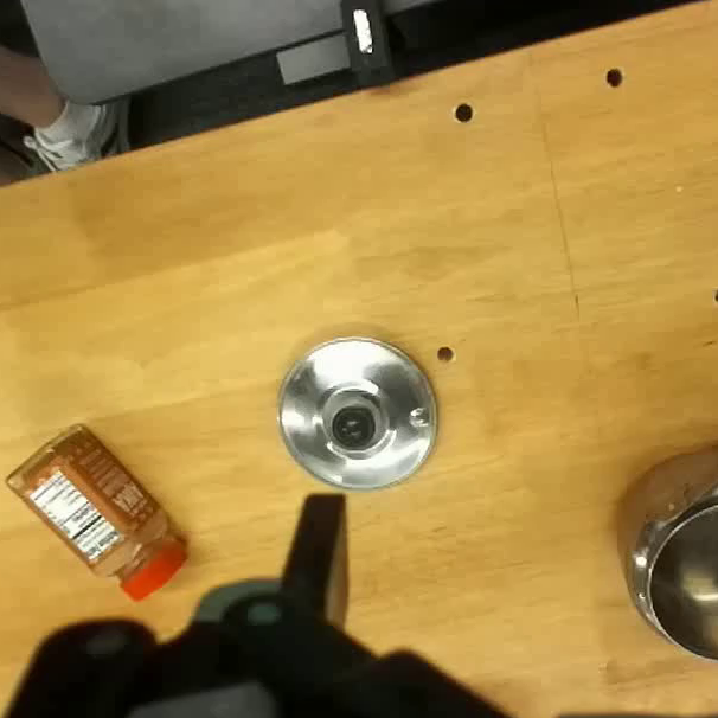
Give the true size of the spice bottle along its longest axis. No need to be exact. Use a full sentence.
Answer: Physically, the spice bottle is about 109mm in length.
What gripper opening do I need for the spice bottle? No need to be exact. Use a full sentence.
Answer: In reality, the spice bottle is 54mm wide.
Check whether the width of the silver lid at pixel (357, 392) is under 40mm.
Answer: no
